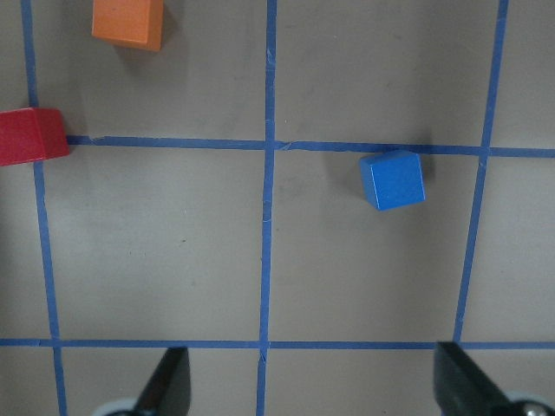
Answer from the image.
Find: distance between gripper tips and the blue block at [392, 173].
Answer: 26.9 centimeters.
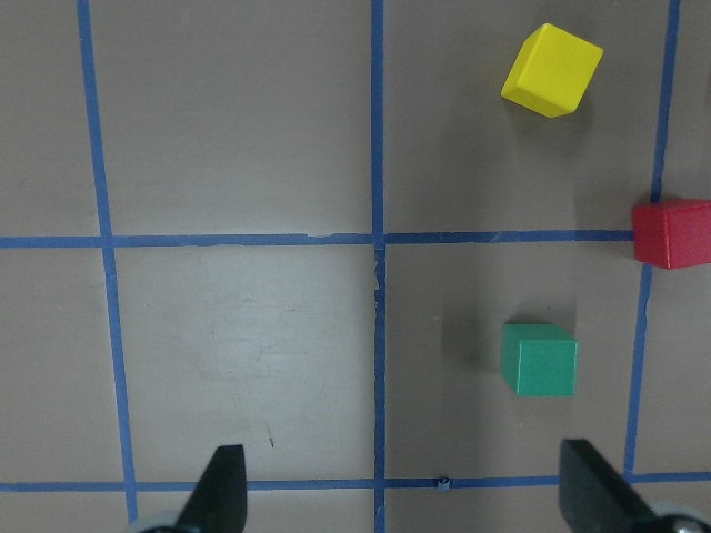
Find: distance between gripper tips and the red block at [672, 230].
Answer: 35.1 centimeters.
